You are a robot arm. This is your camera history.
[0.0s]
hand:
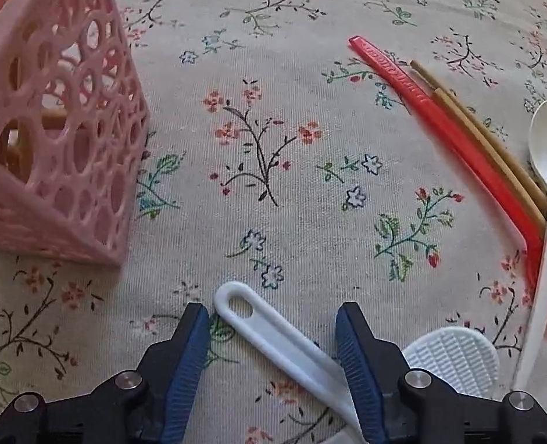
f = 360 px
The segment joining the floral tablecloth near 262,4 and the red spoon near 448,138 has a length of 129 millimeters.
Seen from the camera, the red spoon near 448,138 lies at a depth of 156 millimeters.
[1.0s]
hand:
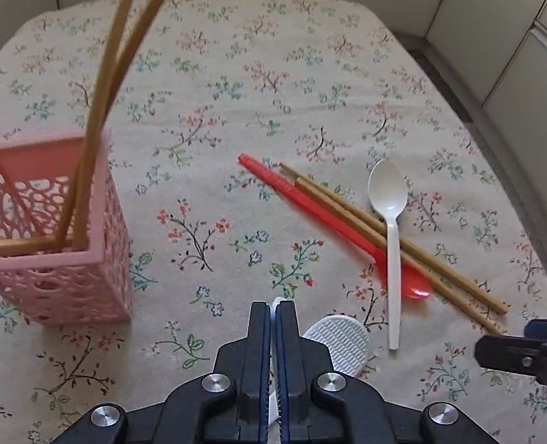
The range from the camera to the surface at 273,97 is 360 millimeters.
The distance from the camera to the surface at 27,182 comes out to 174 millimeters.
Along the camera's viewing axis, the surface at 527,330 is 194 millimeters out.
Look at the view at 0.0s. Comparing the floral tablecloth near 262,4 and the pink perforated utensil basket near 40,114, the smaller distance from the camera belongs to the pink perforated utensil basket.
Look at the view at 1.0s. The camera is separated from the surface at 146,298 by 224 millimeters.
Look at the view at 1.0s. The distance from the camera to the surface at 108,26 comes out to 393 millimeters.
